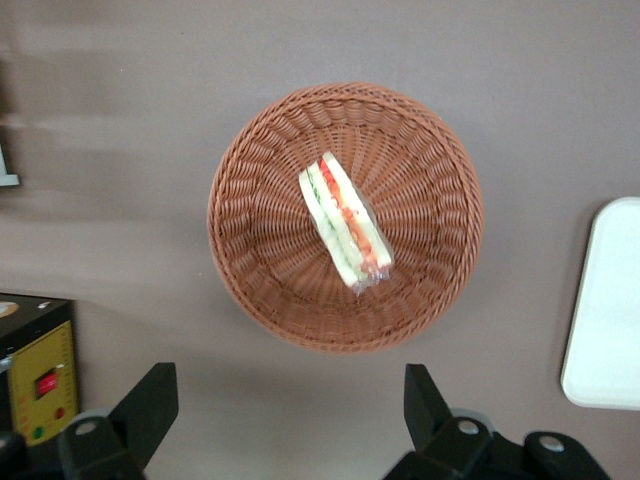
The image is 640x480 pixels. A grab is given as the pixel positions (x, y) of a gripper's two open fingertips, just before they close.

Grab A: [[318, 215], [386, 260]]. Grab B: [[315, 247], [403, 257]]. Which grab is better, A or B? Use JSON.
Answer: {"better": "B", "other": "finger_hits_object"}

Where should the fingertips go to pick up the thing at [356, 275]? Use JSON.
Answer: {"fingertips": [[319, 260], [387, 214]]}

